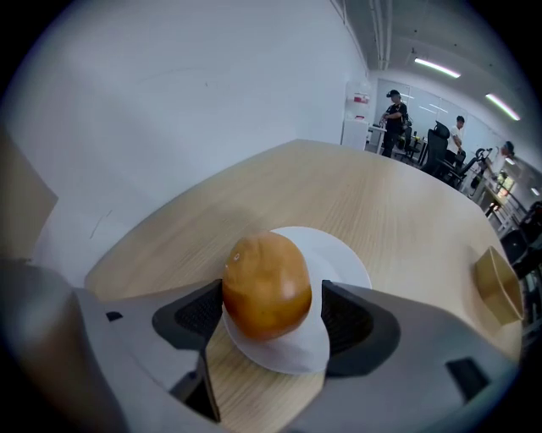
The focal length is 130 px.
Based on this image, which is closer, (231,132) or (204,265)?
(204,265)

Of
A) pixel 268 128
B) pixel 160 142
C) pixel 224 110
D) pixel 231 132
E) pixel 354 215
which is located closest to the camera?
pixel 354 215

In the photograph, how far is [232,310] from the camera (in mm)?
68

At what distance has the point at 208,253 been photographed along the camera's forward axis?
6.28 inches

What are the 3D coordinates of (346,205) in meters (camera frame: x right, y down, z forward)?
(0.129, -0.019, 0.200)

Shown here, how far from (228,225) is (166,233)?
0.409 ft

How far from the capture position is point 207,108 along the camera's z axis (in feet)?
0.854

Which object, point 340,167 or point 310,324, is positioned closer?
point 310,324

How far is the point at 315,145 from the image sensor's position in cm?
51.6

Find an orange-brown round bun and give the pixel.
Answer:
(267, 283)

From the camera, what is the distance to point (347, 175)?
28.1cm

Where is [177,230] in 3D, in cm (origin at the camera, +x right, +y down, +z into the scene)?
(-16.7, 2.4, 19.8)

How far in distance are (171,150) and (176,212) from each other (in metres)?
0.158

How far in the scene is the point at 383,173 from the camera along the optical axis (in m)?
0.283

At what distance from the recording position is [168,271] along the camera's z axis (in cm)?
14.0

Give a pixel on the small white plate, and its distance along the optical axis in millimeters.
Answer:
(343, 261), 124 millimeters

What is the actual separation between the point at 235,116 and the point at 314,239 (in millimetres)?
420

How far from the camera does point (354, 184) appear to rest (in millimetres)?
248

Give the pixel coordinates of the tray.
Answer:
(499, 292)

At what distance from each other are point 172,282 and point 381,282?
0.249 metres
